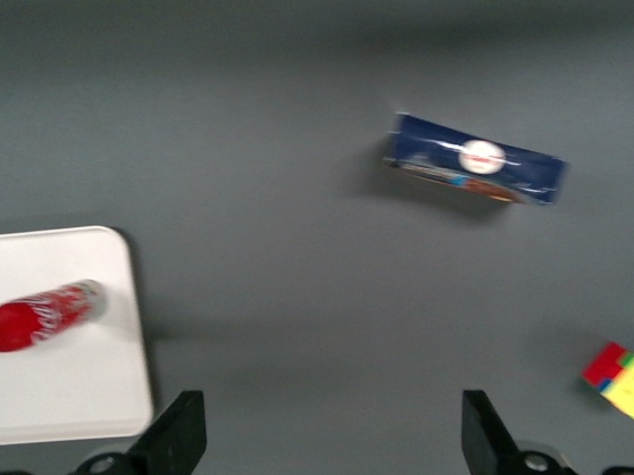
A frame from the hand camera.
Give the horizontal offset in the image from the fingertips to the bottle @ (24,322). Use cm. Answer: 31.7 to the left
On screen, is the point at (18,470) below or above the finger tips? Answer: below
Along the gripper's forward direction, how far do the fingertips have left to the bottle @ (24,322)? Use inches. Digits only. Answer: 10.4
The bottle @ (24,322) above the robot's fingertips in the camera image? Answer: yes
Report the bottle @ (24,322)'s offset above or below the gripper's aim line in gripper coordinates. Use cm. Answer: 5.4 down
